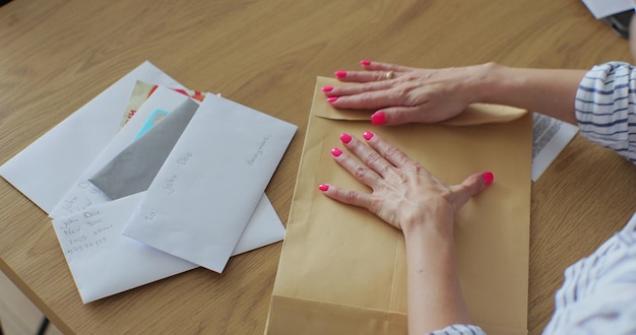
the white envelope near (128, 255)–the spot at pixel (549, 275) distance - 41.7 centimeters
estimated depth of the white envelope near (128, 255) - 87.8 centimeters
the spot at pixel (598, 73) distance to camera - 95.0 centimeters
